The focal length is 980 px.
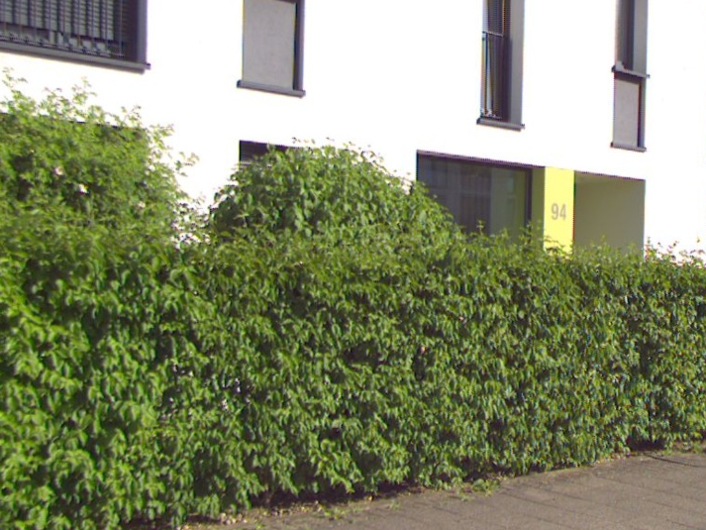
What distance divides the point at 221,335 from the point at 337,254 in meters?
0.83

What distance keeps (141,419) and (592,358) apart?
3532 millimetres

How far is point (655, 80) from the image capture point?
1313 centimetres

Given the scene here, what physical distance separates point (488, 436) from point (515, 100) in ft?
20.2

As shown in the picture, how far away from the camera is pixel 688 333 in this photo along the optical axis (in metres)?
7.59

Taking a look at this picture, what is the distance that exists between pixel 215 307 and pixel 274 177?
5.96 feet

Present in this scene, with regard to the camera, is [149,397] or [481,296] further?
[481,296]

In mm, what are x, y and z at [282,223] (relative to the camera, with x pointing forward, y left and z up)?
(6754, 468, 272)

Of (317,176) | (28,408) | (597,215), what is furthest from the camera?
(597,215)

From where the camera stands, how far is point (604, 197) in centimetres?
1373

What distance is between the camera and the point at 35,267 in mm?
4659

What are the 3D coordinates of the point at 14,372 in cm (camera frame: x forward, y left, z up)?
(462, 153, -47)

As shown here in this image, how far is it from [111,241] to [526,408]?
2.96 metres

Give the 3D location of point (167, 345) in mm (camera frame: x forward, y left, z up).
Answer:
(5051, 926, -390)

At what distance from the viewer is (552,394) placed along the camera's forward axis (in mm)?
6648

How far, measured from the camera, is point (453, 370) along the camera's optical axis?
619 cm

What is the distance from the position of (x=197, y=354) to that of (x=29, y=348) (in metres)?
0.84

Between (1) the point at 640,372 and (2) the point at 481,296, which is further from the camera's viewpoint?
(1) the point at 640,372

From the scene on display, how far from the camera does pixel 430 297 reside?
603 centimetres

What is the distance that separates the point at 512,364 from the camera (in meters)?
6.42

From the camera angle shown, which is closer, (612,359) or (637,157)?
(612,359)

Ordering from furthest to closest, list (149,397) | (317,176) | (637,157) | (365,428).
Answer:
(637,157) > (317,176) > (365,428) > (149,397)

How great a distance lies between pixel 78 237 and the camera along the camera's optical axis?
5.45 m
